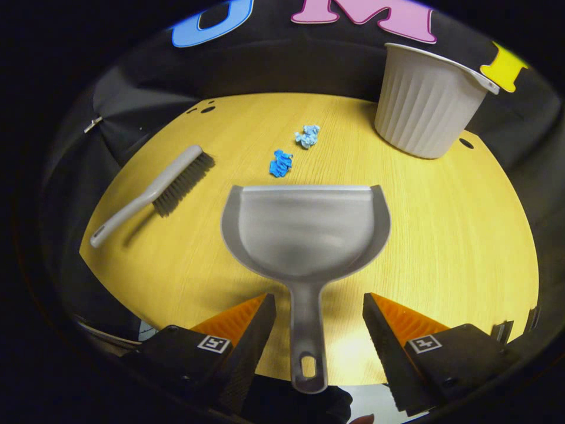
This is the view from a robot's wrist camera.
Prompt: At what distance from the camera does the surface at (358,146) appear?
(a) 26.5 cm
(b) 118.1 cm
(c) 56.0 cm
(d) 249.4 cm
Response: (a)

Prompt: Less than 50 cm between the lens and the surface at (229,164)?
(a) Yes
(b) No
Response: (a)

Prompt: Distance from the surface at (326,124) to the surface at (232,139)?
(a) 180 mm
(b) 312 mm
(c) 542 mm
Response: (a)

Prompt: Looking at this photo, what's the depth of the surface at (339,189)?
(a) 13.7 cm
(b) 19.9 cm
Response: (b)

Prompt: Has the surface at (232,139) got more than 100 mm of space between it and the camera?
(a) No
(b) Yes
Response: (b)

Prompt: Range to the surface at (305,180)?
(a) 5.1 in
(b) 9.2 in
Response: (b)

